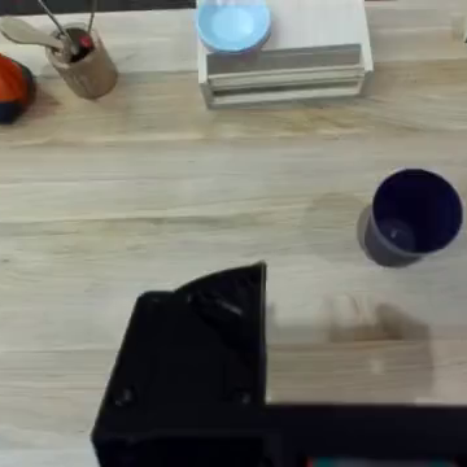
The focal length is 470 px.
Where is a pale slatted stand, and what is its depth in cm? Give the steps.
Pixel: (313, 60)
Edges: (198, 57), (369, 43)
Apparent size = √((369 - 198)² + (57 - 43)²) = 172 px
True size ≈ 18.2 cm
Distance from the camera = focal length · true size / apparent size = 470 · 18.2 / 172 = 49.7 cm
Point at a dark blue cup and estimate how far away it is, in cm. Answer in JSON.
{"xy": [414, 221], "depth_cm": 48.3}
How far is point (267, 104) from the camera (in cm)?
54.5
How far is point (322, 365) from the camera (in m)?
0.47
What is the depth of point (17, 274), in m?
0.50
